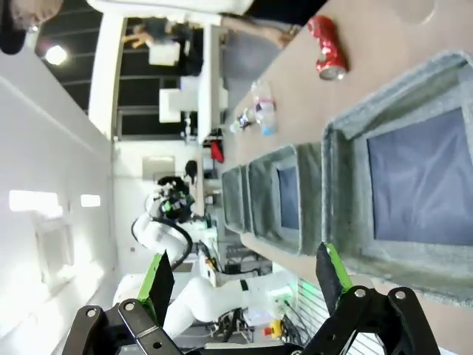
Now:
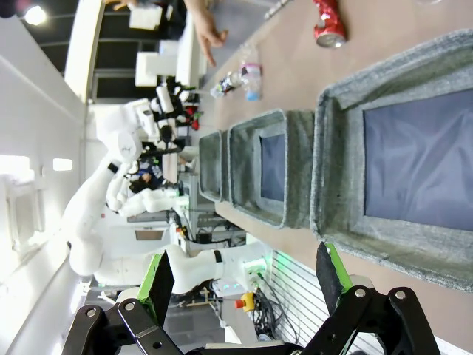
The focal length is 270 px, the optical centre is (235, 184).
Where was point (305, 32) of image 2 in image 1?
[309, 66]
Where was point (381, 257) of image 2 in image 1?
[385, 278]
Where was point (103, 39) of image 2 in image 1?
[125, 77]
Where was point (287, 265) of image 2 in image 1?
[312, 292]
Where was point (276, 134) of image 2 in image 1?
[290, 166]
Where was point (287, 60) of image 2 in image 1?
[297, 94]
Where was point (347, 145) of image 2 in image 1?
[355, 173]
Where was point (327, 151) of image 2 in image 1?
[335, 181]
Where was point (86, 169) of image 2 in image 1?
[114, 205]
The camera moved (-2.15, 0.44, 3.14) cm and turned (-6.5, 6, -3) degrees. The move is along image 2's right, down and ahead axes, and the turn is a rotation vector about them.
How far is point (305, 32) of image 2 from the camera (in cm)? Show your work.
In image 1: (309, 66)
Lens distortion: too large to triangulate
Depth ≈ 49.3 cm
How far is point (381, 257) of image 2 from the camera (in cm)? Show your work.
In image 1: (385, 278)
Lens distortion: too large to triangulate
Depth ≈ 25.5 cm
